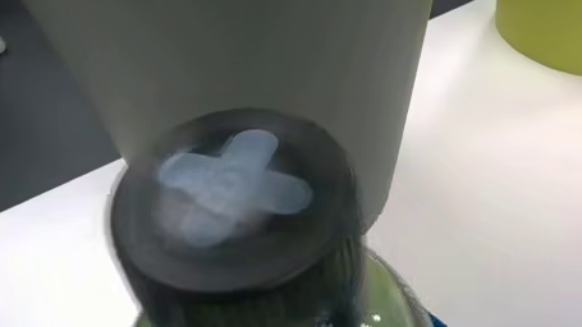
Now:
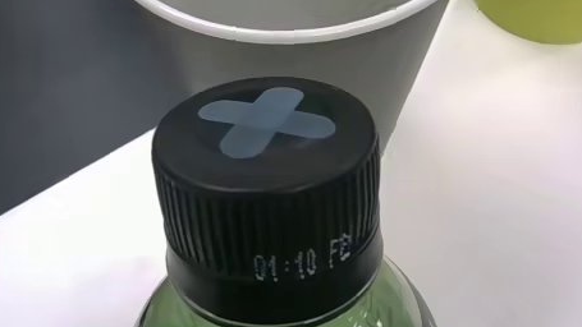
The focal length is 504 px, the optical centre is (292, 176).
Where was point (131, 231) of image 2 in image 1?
[10, 305]
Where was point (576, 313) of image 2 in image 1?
out of view
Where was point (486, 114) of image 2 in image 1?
[528, 156]
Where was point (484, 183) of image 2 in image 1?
[533, 245]
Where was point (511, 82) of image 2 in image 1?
[558, 119]
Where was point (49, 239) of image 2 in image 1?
out of view
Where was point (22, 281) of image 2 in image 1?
out of view
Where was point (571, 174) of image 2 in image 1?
out of view
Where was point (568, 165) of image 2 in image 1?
out of view
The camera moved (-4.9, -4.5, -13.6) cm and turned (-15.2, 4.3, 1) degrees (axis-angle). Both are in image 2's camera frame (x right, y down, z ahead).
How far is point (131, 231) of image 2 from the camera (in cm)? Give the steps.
Same point in image 1: (10, 305)
Lens distortion: small
With the camera's turn undone = (10, 305) rotated by (15.2, -4.3, -1) degrees = (-30, 176)
Parallax in x = -30 - 131 = -161 px
Pixels from centre = -30 - 292 = -322 px
Depth = (focal length · move right - pixels from centre · move ahead) / parallax = (504 · (-4.9) - (-322) · (-13.6)) / (-161) = (-2469.6 - 4379.2) / (-161) = -6848.8 / (-161) = 42.5 cm
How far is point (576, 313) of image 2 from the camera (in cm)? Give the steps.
Same point in image 1: out of view, so can't triangulate
Estimated depth ≈ 37.7 cm
